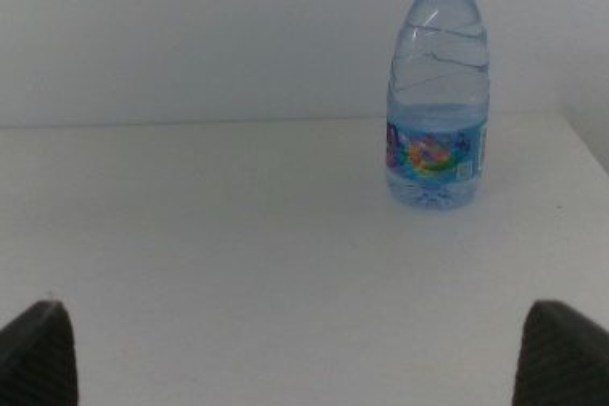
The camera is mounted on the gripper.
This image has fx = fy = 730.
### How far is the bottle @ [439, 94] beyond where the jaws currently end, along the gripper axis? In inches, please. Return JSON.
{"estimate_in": 13.5}

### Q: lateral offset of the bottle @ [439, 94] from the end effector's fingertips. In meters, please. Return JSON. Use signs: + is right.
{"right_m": 0.105}

